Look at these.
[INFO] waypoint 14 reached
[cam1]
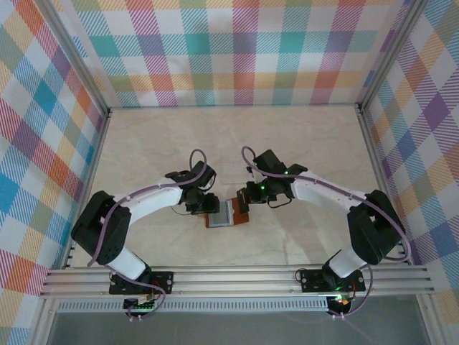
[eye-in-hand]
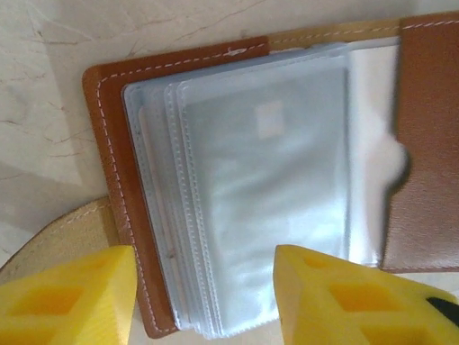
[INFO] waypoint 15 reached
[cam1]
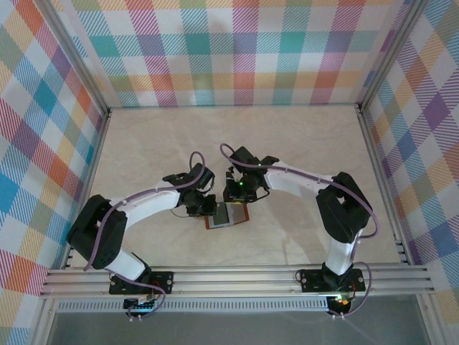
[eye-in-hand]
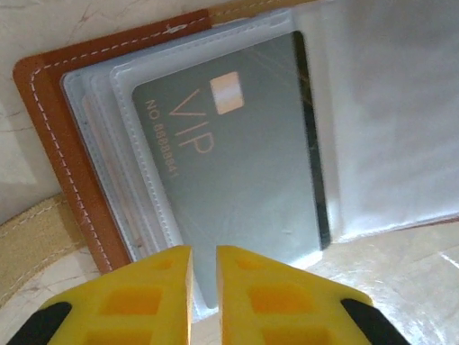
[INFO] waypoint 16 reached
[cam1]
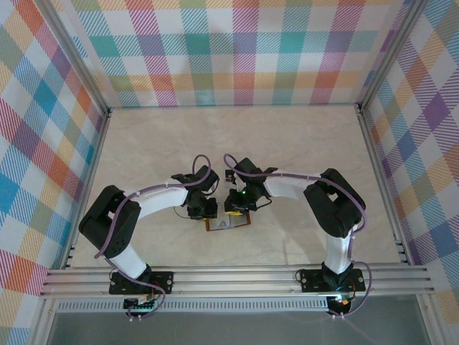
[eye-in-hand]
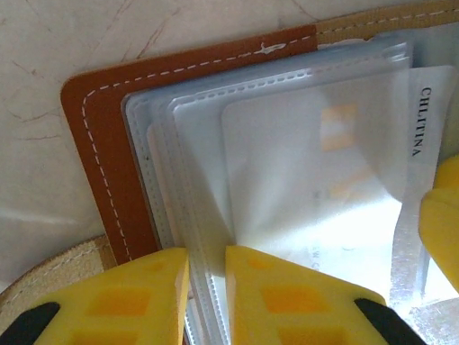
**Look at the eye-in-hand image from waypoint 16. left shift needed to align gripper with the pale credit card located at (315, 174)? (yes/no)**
No

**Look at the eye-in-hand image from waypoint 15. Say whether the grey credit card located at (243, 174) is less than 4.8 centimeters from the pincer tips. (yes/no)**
Yes

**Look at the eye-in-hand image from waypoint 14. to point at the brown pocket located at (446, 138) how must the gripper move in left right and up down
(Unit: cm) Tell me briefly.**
About 8.4 centimeters to the right and 1.6 centimeters up.

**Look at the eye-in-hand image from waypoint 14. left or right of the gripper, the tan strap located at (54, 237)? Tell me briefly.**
Easy: left.

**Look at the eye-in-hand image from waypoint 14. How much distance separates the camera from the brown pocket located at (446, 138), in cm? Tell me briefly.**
Estimated at 12.1 centimeters.

